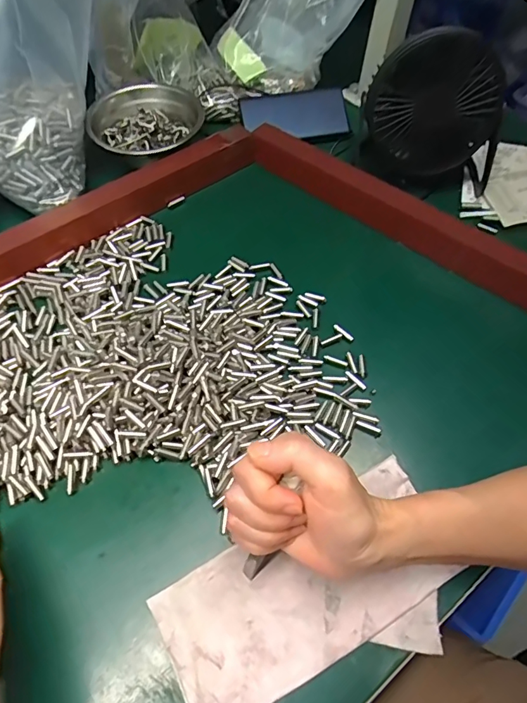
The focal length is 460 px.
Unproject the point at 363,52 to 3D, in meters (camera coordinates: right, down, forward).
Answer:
(0.118, -0.353, 0.537)

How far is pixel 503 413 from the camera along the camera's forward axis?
0.562 meters

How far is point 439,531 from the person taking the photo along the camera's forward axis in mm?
257

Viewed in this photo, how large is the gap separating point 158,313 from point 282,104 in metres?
0.372

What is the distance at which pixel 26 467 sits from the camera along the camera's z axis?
13.24 inches

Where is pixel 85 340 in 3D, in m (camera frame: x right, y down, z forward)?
(-0.150, -0.009, 0.385)

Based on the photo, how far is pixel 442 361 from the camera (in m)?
0.553

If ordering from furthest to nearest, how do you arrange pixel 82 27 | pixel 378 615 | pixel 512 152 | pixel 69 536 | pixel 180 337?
pixel 512 152, pixel 82 27, pixel 180 337, pixel 69 536, pixel 378 615

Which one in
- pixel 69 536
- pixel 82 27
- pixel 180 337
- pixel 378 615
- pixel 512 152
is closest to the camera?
pixel 378 615

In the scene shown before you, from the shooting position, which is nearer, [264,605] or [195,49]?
[264,605]

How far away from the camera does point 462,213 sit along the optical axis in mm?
485

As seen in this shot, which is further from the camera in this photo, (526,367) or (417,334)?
(417,334)

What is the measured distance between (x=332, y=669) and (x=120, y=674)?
13.0 cm

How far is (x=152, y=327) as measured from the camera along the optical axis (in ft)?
1.292

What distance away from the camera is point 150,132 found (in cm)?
50.0

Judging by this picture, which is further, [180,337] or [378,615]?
[180,337]

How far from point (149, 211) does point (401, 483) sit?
364 millimetres

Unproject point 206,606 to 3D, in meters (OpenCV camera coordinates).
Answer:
(-0.037, 0.164, 0.293)

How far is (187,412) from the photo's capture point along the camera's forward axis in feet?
1.161

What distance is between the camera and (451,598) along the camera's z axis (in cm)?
28.9

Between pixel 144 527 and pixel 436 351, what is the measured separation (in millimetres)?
390

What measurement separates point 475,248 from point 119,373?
325 mm

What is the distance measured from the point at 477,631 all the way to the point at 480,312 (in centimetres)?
69.1
